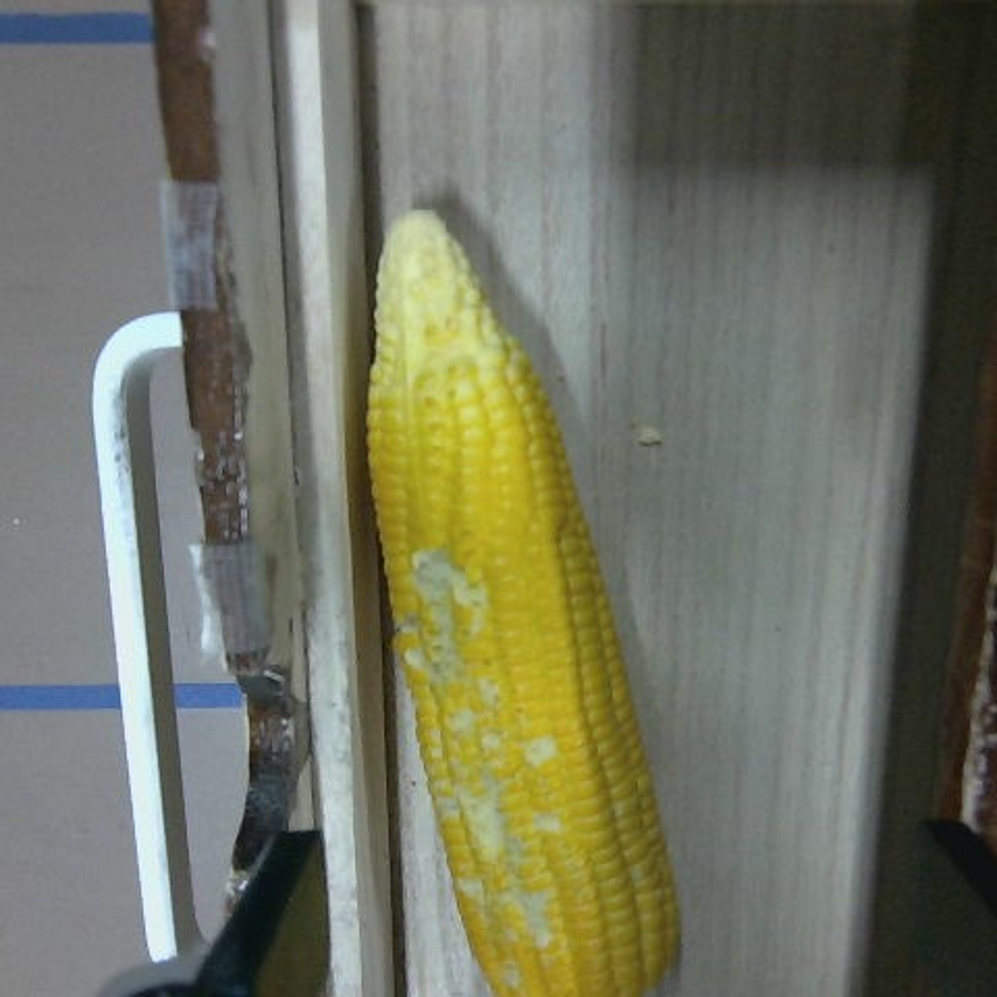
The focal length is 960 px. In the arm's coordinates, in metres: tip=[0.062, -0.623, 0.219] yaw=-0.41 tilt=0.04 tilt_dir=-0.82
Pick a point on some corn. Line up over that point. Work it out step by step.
Corn: pixel (505, 644)
Going straight down, the gripper lands at: (596, 773)
Error right in the image ≈ -0.016 m
Error up in the image ≈ 0.028 m
Image right, in the arm's axes = (cos(yaw), sin(yaw)) = (cos(-0.41), sin(-0.41)) = (0.917, -0.399)
Image up, in the arm's axes = (-sin(yaw), cos(yaw)) = (0.399, 0.917)
Move = error right × image right + error up × image up = -0.016 × (0.917, -0.399) + 0.028 × (0.399, 0.917) = (-0.003, 0.032) m
New position = tip + move = (0.062, -0.623) + (-0.003, 0.032) = (0.059, -0.591) m
Distance to move = √((-0.003)² + 0.032²) = 0.032 m
Lined up before the move (within 0.02 m)? 0.032 ≥ 0.02, so no
